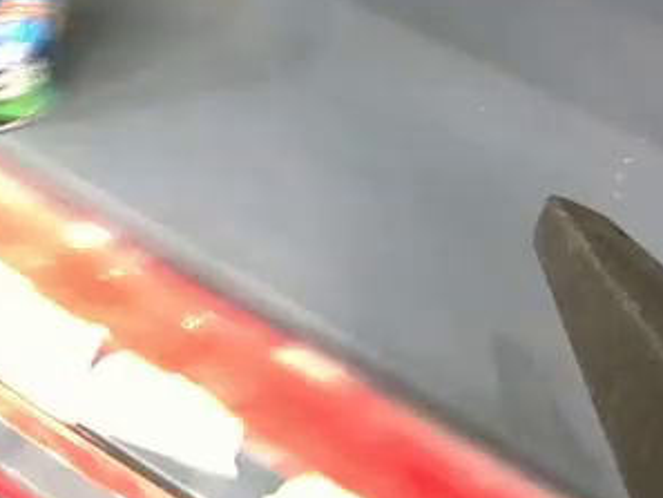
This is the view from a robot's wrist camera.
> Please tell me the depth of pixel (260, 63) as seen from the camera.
29.5 cm
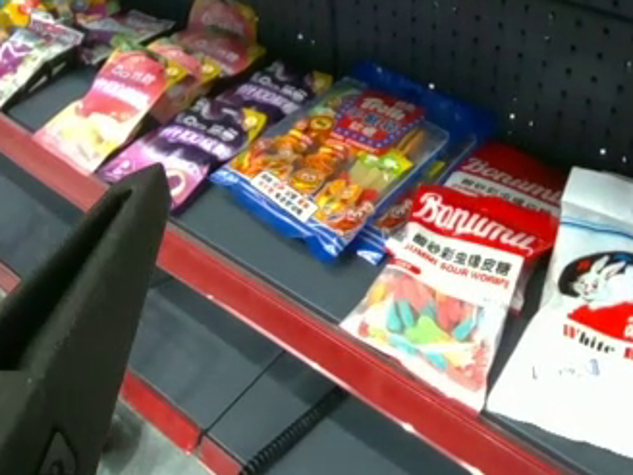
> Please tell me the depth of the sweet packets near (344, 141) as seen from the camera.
63.1 cm
